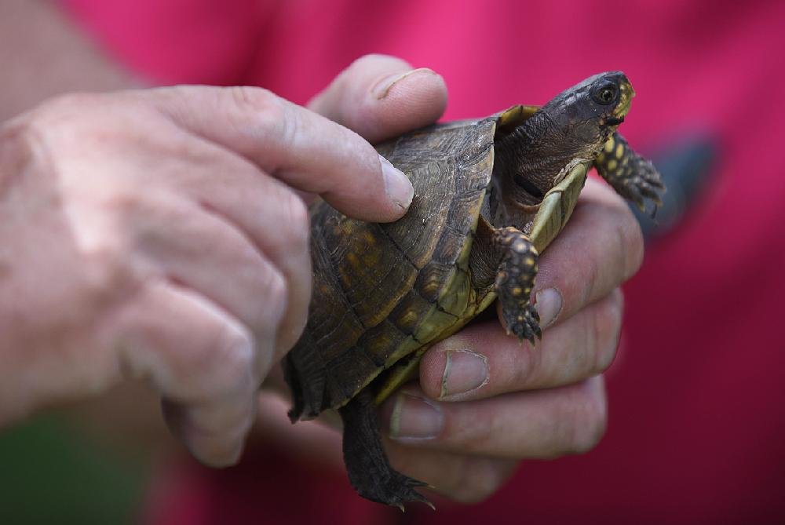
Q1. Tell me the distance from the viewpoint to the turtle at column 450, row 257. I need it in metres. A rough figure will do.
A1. 0.28 metres.

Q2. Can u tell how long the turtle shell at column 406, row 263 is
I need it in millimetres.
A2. 120 millimetres.

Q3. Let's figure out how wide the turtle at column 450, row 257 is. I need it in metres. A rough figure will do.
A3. 0.08 metres.

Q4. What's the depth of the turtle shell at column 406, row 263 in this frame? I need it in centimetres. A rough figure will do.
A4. 29 centimetres.

